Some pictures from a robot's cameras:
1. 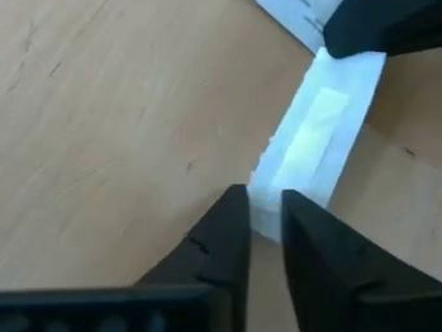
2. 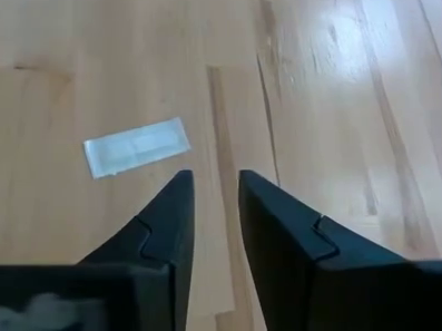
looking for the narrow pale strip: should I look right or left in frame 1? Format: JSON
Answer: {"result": "right"}
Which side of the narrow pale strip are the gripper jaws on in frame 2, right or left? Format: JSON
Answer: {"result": "right"}
